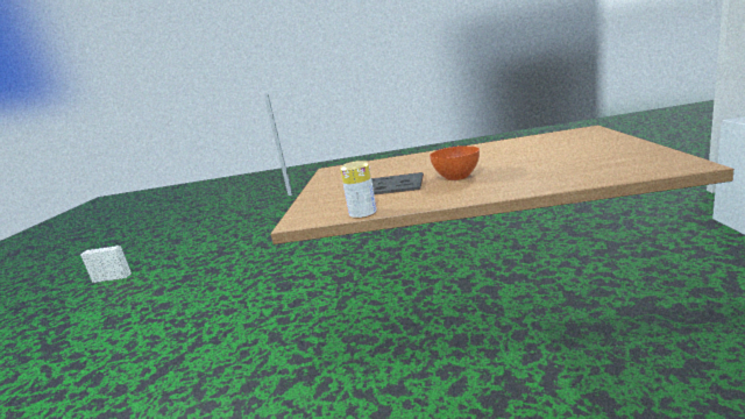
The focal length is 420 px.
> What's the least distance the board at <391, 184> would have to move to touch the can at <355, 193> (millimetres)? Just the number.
111
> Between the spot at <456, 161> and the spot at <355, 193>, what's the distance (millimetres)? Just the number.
297
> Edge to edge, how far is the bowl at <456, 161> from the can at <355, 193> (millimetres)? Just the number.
216
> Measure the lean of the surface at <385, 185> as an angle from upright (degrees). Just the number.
88
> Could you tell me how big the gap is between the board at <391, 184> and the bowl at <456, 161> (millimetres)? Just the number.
46
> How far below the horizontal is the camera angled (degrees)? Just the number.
18
